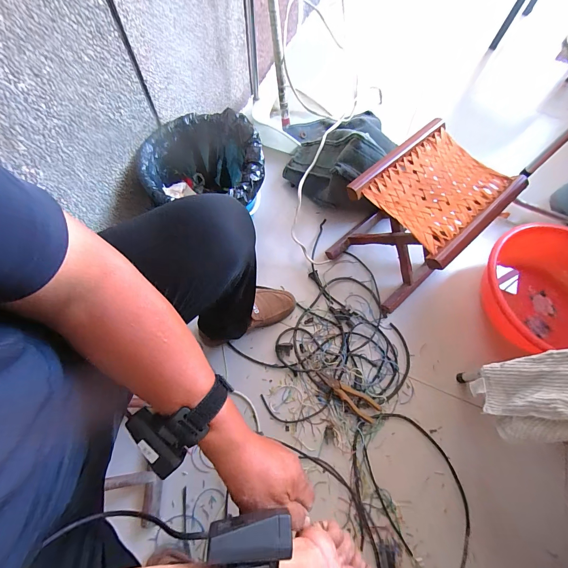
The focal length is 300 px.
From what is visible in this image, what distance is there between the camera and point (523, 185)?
2.104ft

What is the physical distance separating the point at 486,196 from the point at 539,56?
125.6cm

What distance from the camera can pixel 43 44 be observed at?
1.526 ft

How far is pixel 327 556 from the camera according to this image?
0.295 meters

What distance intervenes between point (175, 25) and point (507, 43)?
1.468 meters

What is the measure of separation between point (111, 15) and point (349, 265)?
0.751 meters

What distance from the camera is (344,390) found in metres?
0.728

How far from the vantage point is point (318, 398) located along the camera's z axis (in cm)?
74.0

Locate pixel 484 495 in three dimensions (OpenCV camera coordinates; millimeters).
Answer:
(435, 461, 659)

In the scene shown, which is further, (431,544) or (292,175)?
(292,175)

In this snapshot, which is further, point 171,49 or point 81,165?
point 171,49

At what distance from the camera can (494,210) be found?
607mm

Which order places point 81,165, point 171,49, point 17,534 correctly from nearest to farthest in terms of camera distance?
point 17,534 → point 81,165 → point 171,49

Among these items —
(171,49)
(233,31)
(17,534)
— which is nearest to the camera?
(17,534)

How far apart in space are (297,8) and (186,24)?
1.728ft

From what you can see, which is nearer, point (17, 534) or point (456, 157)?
point (17, 534)

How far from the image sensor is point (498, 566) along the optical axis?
23.95 inches

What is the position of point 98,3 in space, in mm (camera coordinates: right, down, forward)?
(-320, -486, 524)

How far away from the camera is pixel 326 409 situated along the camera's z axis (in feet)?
2.386

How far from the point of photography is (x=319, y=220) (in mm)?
934

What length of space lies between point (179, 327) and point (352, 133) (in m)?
0.696

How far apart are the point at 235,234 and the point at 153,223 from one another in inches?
4.28

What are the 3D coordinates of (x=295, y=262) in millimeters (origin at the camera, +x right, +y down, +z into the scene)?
(34, -65, 915)
